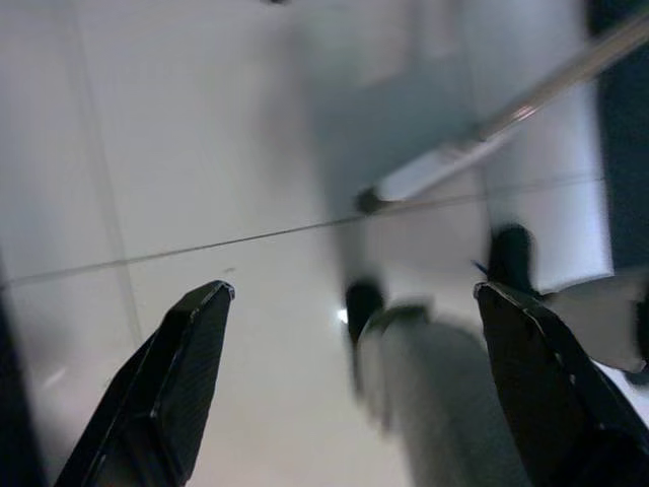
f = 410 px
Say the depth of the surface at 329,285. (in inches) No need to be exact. approx. 25 in
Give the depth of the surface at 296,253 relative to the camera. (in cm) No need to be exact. approx. 63 cm
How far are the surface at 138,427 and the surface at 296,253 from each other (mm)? approx. 567 mm
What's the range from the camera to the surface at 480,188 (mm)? approx. 611 mm
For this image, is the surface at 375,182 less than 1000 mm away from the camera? yes
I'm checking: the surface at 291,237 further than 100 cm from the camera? no
